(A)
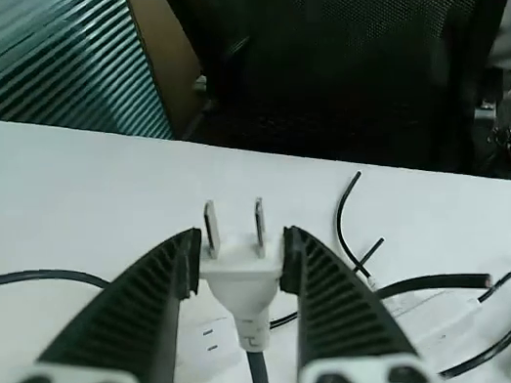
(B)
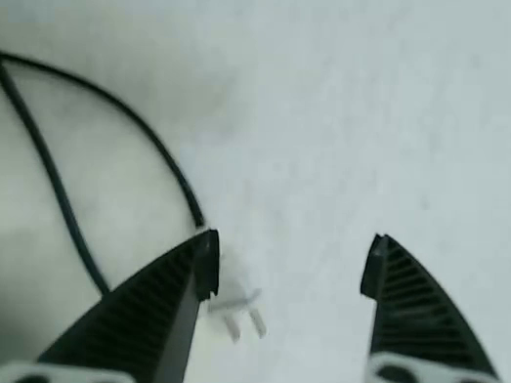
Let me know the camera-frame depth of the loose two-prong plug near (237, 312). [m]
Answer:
0.200
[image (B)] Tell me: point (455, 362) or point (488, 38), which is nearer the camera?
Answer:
point (455, 362)
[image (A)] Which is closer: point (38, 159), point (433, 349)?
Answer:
point (433, 349)
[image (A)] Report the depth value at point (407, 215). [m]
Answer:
0.376
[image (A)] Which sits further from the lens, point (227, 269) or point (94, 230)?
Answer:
point (94, 230)
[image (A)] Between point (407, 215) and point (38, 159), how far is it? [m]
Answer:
0.394
